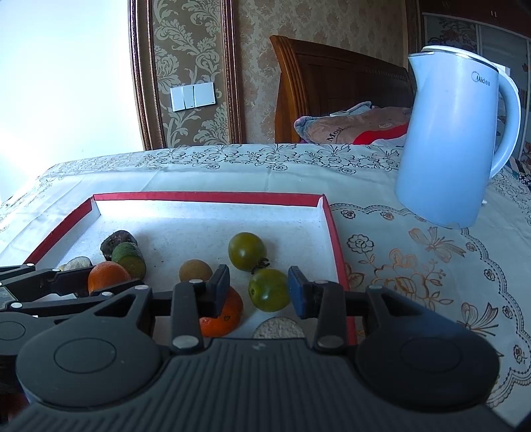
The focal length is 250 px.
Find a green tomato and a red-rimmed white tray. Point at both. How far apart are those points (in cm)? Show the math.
Green tomato: at (269, 290), depth ≈ 17.1 cm
Red-rimmed white tray: at (206, 198), depth ≈ 28.6 cm
Offset across the image ≈ 9.9 cm
Depth offset = 28.6 − 17.1 = 11.5 cm
Distance = √(offset across the image² + depth offset²) = √(9.9² + 11.5²) = 15.2 cm
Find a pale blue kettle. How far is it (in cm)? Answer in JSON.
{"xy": [451, 143], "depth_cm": 22.8}
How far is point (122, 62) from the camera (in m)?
0.63
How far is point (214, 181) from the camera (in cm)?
38.8
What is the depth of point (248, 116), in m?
1.07
